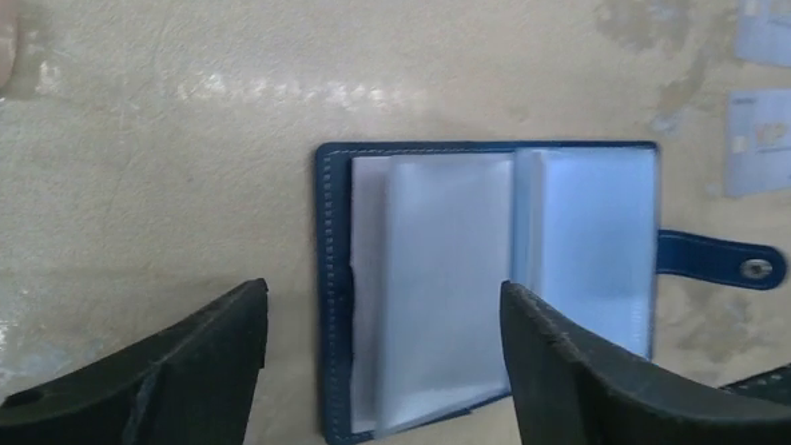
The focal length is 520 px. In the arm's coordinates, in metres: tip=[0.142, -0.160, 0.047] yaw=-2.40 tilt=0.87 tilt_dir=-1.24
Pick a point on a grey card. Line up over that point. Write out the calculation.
Grey card: pixel (774, 123)
Spot straight below the gripper: (348, 275)
Offset right in the image: about 0.240 m
Offset up in the image: about 0.061 m
Image right, in the arm's axes = (cos(yaw), sin(yaw)) = (cos(-2.40), sin(-2.40)) = (-0.737, -0.675)
Image up, in the arm's axes = (-sin(yaw), cos(yaw)) = (0.675, -0.737)
Move = offset right * image right + offset up * image up = 0.240 * (-0.737, -0.675) + 0.061 * (0.675, -0.737) = (-0.136, -0.207) m
Goal = tip + move = (0.142, -0.160) + (-0.136, -0.207) = (0.006, -0.367) m
Length of the move = sqrt((-0.136)^2 + (-0.207)^2) = 0.248 m
Already lined up (within 0.02 m)? 0.248 >= 0.02, so no
